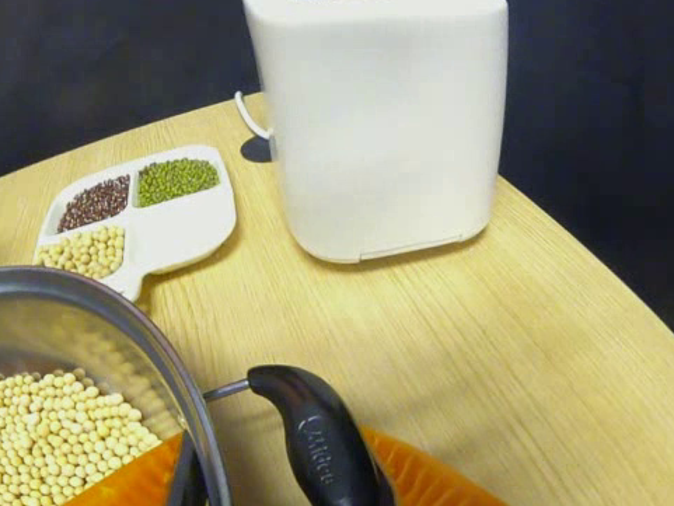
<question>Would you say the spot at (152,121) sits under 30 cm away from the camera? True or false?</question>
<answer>False.</answer>
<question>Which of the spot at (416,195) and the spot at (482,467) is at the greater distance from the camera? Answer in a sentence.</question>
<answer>Measured from the camera, the farther of the spot at (416,195) and the spot at (482,467) is the spot at (416,195).</answer>
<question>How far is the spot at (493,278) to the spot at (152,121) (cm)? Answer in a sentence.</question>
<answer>The segment joining the spot at (493,278) and the spot at (152,121) has a length of 50.0 cm.</answer>
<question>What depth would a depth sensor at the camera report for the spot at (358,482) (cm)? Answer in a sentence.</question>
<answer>Seen from the camera, the spot at (358,482) lies at a depth of 10.5 cm.</answer>
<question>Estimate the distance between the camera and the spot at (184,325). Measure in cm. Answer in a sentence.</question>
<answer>The spot at (184,325) lies at roughly 23.5 cm from the camera.</answer>
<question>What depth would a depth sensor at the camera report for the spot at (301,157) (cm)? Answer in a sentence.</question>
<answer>The z-distance from the camera to the spot at (301,157) is 21.2 cm.</answer>
